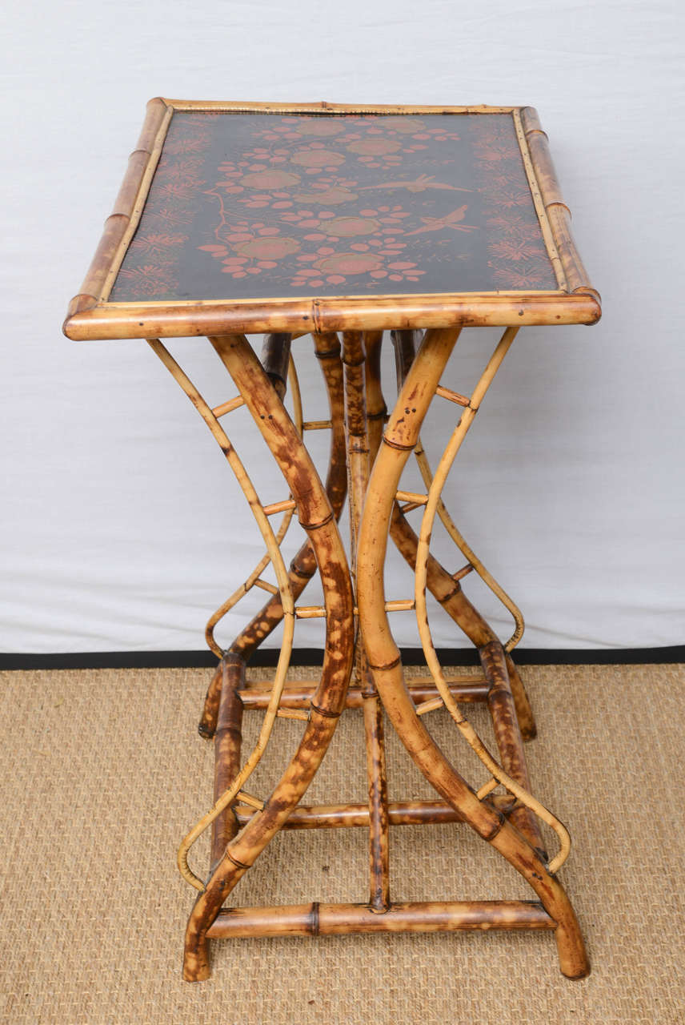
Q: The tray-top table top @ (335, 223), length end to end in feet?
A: 1.4 feet
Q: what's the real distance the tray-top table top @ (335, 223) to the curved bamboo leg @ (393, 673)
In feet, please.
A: 1.5 feet
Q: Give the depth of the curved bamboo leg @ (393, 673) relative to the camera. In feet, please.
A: 4.6 feet
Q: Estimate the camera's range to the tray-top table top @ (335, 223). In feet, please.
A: 4.2 feet
